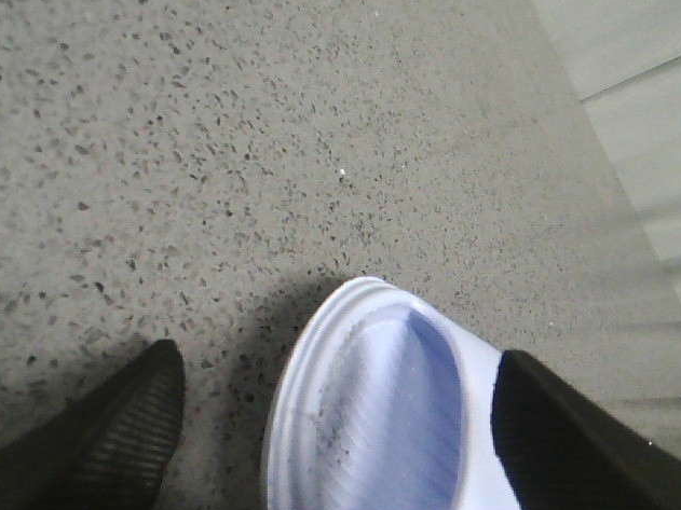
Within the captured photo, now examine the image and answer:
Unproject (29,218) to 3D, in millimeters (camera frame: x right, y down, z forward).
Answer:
(-66, -8, 115)

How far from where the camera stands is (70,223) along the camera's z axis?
0.121 metres

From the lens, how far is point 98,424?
0.262 ft

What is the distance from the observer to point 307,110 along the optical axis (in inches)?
7.68

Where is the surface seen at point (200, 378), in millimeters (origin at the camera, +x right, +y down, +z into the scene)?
(-36, 32, 138)

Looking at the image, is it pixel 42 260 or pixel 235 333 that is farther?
pixel 235 333

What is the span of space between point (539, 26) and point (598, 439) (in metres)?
0.488

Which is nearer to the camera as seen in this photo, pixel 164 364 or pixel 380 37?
pixel 164 364

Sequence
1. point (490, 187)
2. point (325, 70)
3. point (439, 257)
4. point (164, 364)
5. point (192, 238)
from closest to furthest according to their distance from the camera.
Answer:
1. point (164, 364)
2. point (192, 238)
3. point (325, 70)
4. point (439, 257)
5. point (490, 187)

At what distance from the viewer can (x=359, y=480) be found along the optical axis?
5.81 inches

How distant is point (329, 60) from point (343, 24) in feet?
0.085

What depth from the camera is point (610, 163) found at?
58.3 centimetres

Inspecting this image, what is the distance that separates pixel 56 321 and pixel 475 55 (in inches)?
11.98

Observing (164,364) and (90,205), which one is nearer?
(164,364)

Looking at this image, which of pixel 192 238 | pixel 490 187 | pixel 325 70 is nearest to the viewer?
pixel 192 238

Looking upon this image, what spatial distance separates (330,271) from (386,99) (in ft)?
0.322

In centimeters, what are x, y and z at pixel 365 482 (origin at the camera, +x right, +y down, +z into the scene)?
(0.7, 6.2, 14.9)

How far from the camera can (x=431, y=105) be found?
27.6 cm

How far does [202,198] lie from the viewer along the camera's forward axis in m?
0.150

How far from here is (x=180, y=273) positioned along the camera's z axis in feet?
0.459

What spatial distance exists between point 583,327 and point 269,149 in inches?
11.58

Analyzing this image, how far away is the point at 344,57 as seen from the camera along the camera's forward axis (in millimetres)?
222

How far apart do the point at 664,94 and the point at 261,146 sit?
50.7 centimetres
